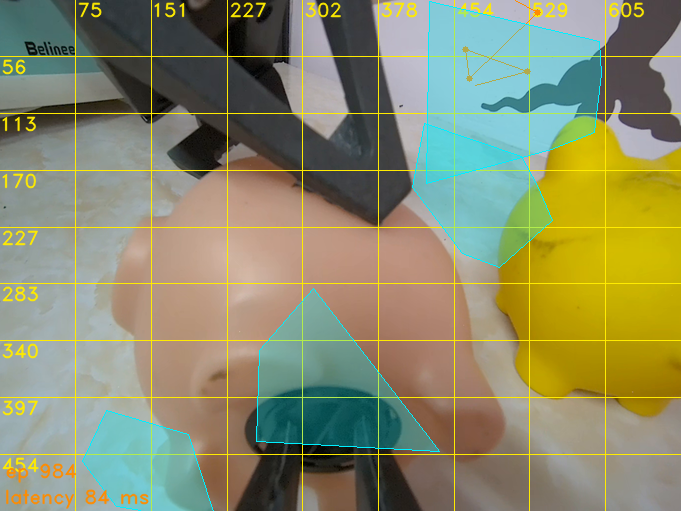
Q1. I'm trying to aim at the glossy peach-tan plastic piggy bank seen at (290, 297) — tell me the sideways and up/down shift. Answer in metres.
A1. left: 0.009 meters; up: 0.045 meters

